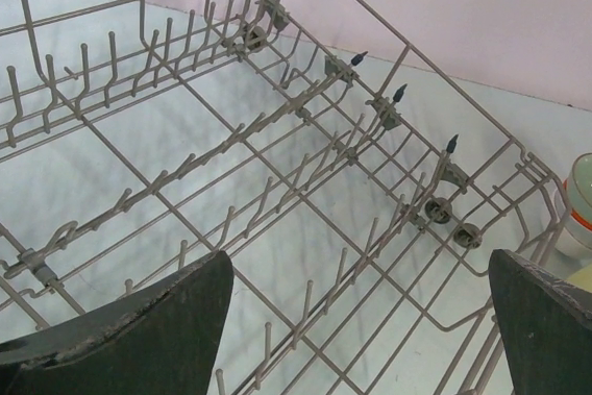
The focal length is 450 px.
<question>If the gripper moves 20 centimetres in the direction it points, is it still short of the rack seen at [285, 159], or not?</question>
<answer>yes</answer>
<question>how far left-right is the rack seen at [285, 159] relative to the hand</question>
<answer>8.8 centimetres to the left</answer>
